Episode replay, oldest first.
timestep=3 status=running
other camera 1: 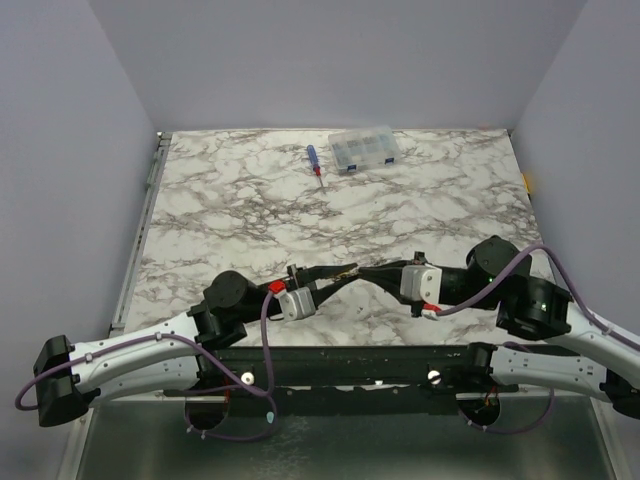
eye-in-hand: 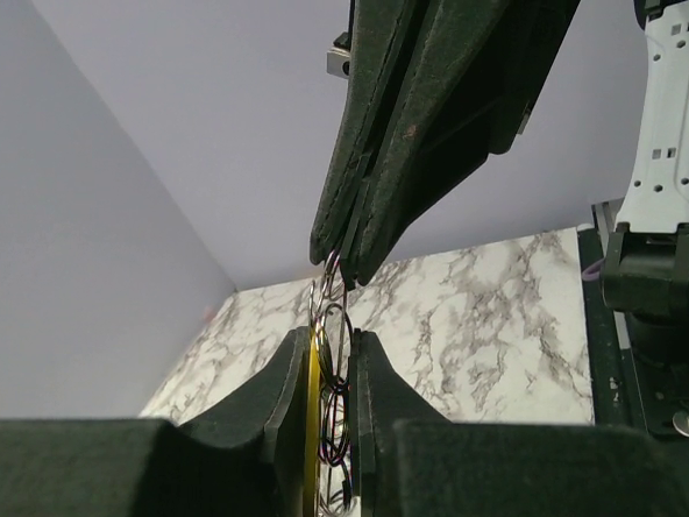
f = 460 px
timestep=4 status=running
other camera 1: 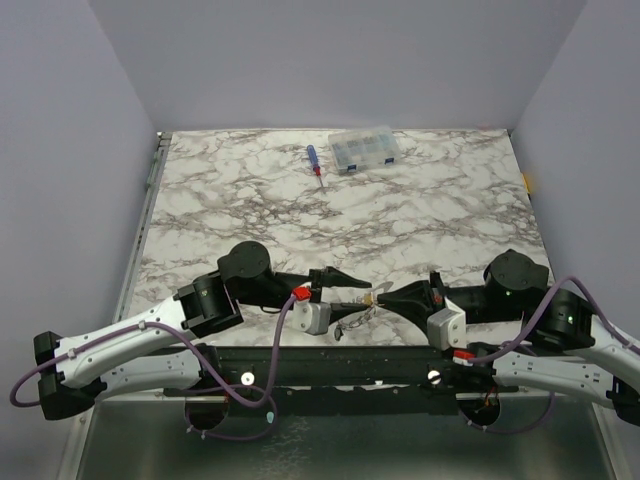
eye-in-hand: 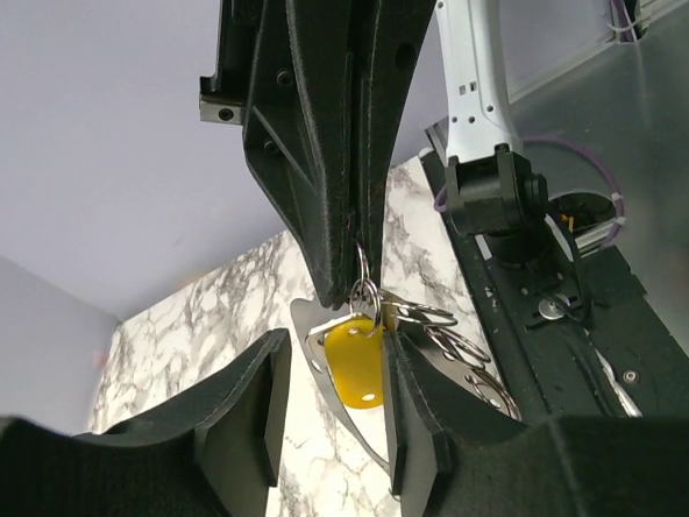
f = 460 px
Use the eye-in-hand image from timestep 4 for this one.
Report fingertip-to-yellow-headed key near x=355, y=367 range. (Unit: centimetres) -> Roughly 1.0 centimetres.
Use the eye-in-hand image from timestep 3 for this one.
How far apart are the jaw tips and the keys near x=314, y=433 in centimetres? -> I estimate 4.4 centimetres.
